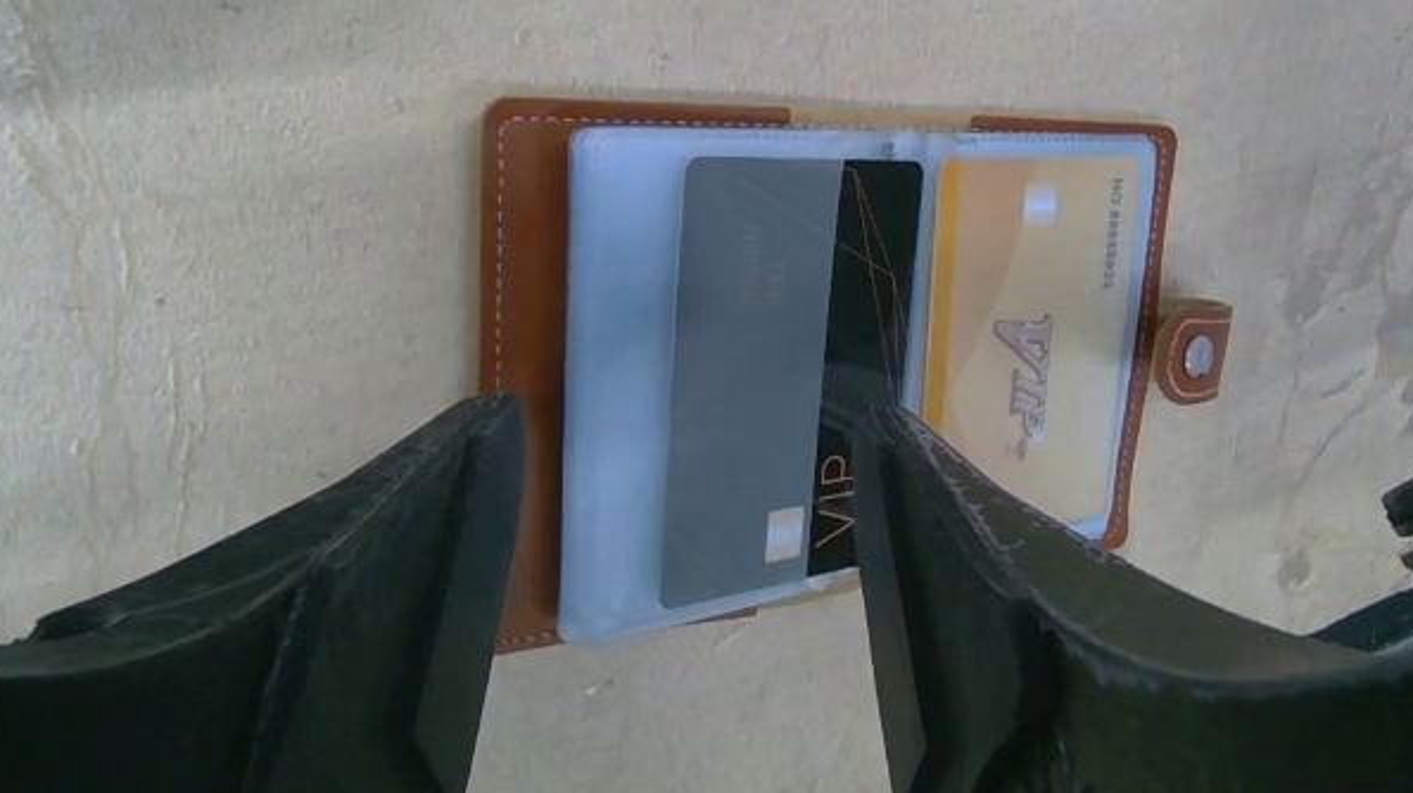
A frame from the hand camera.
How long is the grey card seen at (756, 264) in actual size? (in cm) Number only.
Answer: 8.5
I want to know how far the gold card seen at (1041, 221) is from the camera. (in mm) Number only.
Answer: 217
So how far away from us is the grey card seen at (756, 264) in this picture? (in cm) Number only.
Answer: 18.7
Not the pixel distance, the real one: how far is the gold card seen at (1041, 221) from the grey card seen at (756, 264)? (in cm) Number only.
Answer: 6.9
